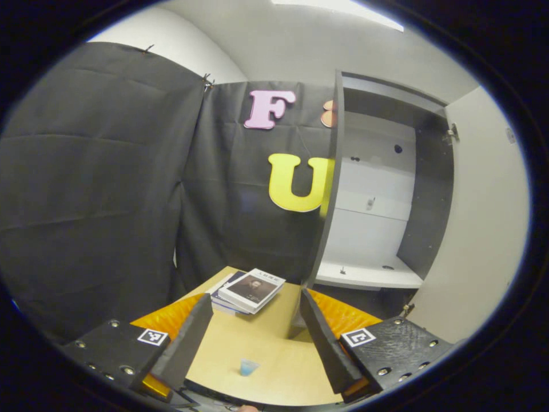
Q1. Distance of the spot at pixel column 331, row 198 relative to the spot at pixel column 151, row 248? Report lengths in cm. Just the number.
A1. 37.0

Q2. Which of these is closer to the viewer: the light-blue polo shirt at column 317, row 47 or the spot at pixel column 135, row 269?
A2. Not found.

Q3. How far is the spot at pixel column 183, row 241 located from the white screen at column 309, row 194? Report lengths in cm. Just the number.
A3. No white screen visible.

